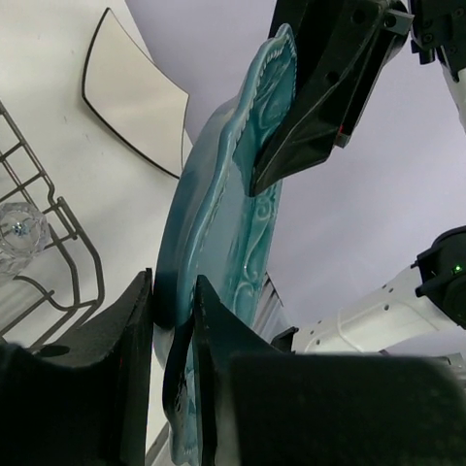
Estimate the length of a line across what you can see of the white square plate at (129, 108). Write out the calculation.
Physical size ≈ 22.0 cm
Opposite edges: (89, 46), (183, 150)
Size in pixels = √((183 − 89)² + (150 − 46)²) = 140 px
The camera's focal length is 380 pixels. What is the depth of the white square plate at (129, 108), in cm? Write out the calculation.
Distance from the camera = focal length × physical size / size in pixels = 380 × 22.0 / 140 = 59.7 cm
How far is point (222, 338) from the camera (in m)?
0.08
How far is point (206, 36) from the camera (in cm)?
70.3
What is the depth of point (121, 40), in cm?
61.9
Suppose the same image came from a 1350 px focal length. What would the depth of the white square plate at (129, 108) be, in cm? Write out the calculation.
Distance from the camera = focal length × physical size / size in pixels = 1350 × 22.0 / 140 = 212.1 cm
